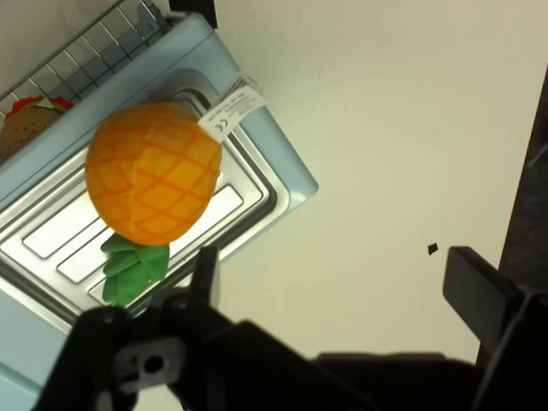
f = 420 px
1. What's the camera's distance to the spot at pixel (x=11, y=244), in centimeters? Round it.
Somewhere near 31 centimetres.
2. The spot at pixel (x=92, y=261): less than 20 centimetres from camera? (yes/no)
no
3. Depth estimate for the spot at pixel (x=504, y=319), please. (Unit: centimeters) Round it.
Roughly 13 centimetres.
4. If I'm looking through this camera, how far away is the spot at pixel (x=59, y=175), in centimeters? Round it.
It's about 30 centimetres away.
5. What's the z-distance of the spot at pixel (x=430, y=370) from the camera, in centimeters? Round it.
About 9 centimetres from the camera.
